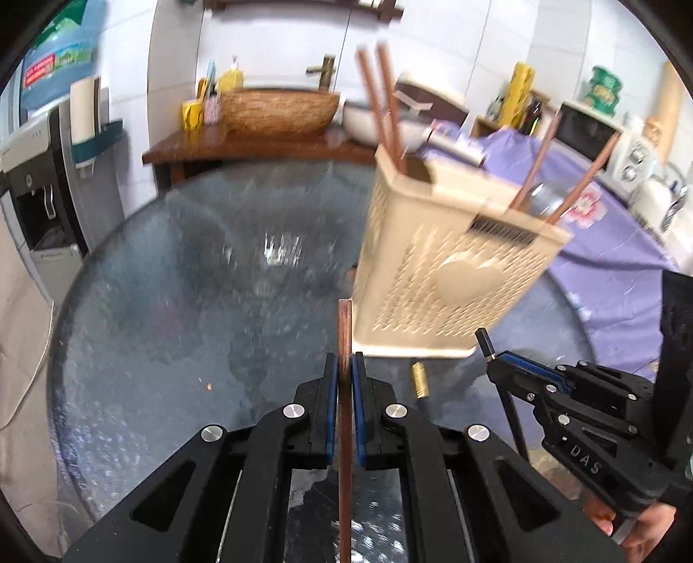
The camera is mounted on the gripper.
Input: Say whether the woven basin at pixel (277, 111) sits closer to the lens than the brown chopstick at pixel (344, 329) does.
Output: Nope
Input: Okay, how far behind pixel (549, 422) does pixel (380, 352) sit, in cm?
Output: 14.0
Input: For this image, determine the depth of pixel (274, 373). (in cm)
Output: 20.4
